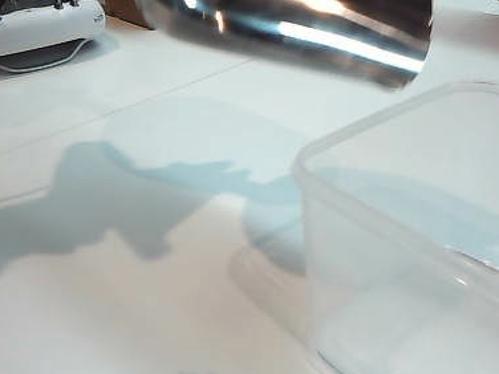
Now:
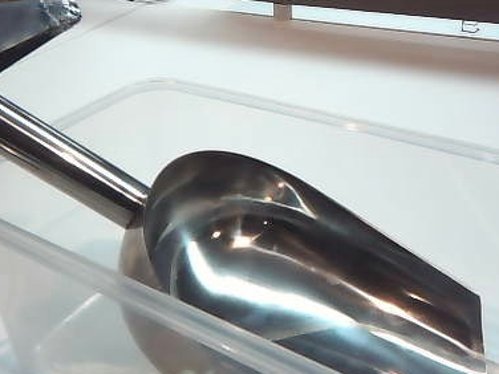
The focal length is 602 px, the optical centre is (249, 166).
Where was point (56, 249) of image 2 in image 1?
[415, 237]
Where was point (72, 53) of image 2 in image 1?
hidden
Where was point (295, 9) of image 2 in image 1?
out of view
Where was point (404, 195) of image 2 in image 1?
out of view
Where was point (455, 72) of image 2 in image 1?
out of view
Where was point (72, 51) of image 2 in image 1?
hidden
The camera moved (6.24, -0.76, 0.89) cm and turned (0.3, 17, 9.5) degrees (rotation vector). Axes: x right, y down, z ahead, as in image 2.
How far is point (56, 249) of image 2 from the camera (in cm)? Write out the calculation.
In image 1: (415, 237)
Lens distortion: small
Corrected for the turn = (415, 237) rotated by (-0.3, -17, -9.5) degrees = (242, 225)
Parallax in x = 242 − 56 = 186 px
Pixels from centre = 242 − 249 = -7 px
Depth = (focal length × move right − pixels from centre × move ahead) ÷ parallax = (602 × 6.24 − (-7) × 0.89) ÷ 186 = (3756.48 − (-6.23)) ÷ 186 = 3762.71 ÷ 186 = 20.2 cm
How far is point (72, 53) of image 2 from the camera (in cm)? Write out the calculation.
In image 1: hidden, so can't triangulate
Estimated depth ≈ 67.0 cm
